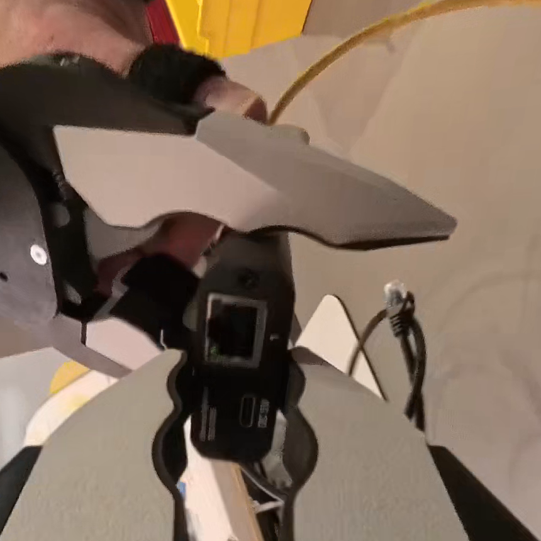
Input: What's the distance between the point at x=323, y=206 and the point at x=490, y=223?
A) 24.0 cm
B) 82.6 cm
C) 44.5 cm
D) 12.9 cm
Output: A
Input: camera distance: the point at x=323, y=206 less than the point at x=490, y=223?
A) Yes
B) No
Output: A
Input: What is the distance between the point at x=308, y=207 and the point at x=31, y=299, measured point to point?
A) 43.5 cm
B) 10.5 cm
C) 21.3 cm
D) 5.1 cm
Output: B
